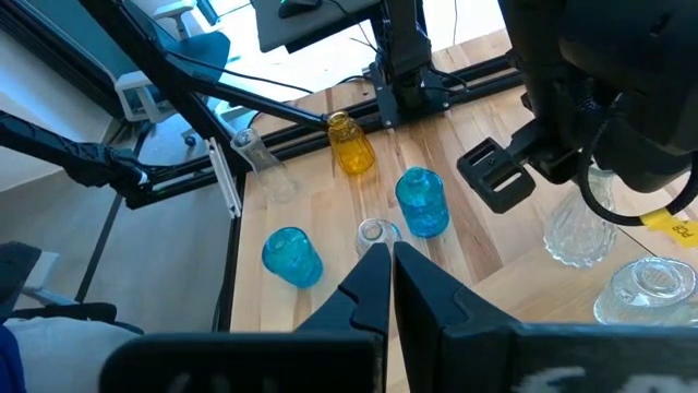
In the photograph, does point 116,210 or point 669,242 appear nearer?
point 669,242

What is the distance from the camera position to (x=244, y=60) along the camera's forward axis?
261.9 cm

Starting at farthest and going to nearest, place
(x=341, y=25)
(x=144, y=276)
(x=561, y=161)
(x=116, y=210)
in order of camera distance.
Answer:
(x=116, y=210), (x=144, y=276), (x=341, y=25), (x=561, y=161)

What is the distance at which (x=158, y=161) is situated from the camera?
8.205 feet

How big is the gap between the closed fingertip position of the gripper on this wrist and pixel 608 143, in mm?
181

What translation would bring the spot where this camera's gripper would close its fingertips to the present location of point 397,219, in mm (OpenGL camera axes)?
(54, -18, -442)

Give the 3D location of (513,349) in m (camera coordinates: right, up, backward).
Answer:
(0.017, -0.016, -0.038)

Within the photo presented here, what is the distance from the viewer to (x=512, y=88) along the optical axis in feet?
2.082

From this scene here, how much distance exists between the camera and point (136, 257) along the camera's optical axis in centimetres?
194.8

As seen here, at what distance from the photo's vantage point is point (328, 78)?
2132 mm

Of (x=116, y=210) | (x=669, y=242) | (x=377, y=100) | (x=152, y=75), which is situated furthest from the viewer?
(x=116, y=210)

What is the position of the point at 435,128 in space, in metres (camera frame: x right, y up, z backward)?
(0.144, 0.123, -0.638)

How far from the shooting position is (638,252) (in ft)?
1.239

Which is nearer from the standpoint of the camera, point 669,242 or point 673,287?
point 673,287

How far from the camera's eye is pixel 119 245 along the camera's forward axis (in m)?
2.053

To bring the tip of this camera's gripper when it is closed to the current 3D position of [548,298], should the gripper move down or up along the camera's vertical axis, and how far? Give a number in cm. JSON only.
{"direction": "down", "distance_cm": 9.2}

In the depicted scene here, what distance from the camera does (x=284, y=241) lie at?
481 mm

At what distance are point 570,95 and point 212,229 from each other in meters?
1.911

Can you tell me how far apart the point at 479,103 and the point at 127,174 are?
71.1 centimetres

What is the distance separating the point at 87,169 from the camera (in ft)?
2.219

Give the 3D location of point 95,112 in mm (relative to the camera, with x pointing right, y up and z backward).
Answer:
(-2085, 666, -2797)

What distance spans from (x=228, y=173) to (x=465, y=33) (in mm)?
637

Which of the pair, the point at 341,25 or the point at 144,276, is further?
the point at 144,276

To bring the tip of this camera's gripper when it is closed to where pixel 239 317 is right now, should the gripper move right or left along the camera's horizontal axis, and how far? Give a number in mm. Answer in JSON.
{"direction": "left", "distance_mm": 188}

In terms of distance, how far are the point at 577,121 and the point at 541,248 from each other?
23.7cm

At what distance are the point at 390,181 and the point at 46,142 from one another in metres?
0.614

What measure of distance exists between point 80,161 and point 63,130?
2.515 m
